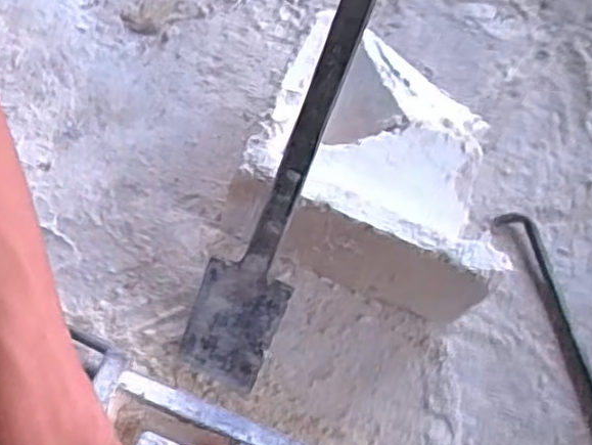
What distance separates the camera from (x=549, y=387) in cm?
56.2

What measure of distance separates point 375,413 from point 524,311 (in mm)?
151

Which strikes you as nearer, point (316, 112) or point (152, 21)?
point (316, 112)

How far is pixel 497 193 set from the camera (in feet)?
2.070

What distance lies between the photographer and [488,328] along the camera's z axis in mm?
571

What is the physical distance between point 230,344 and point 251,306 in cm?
3.5

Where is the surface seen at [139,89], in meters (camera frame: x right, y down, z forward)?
(-0.139, -0.118, 0.603)

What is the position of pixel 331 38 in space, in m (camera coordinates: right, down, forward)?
(0.022, -0.114, 0.436)

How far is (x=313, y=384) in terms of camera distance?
532 mm

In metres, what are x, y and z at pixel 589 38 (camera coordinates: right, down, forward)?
(0.293, -0.185, 0.736)

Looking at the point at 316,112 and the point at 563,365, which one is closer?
the point at 316,112

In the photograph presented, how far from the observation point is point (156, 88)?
1.990 feet

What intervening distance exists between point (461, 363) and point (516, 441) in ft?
0.225

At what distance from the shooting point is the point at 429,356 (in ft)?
1.823

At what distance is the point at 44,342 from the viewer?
30.0cm

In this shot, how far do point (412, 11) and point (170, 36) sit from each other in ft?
0.821

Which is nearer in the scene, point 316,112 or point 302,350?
point 316,112

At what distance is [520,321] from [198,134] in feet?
1.006

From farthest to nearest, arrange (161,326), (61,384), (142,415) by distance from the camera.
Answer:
(161,326), (142,415), (61,384)

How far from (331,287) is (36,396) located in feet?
0.999

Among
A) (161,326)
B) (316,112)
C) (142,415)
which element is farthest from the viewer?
(161,326)

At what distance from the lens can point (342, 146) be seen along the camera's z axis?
510mm

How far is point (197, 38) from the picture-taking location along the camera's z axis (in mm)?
640
